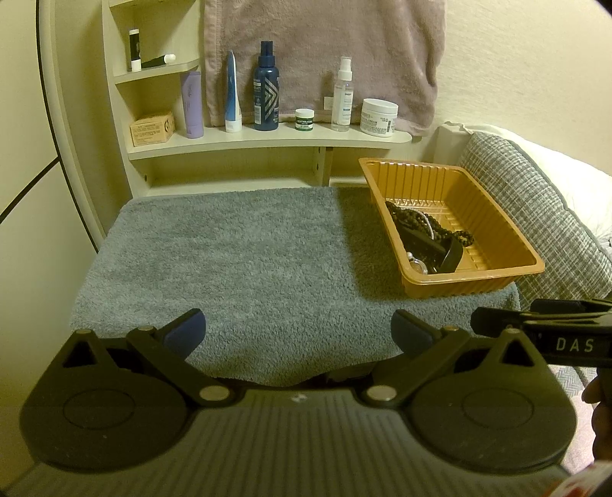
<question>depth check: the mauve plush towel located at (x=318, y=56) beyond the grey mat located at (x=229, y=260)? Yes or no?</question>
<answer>yes</answer>
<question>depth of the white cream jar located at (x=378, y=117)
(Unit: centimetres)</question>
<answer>I'd say 41.7 centimetres.</answer>
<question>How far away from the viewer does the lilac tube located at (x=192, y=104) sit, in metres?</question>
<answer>I'd estimate 0.371 metres.</answer>
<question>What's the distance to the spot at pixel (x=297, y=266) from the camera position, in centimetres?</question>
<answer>Its depth is about 33.7 centimetres.</answer>
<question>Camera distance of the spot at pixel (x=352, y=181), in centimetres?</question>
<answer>It's roughly 52.0 centimetres from the lens.</answer>
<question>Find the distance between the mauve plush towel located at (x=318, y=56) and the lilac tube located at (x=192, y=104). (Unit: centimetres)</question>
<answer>roughly 21.4 centimetres</answer>
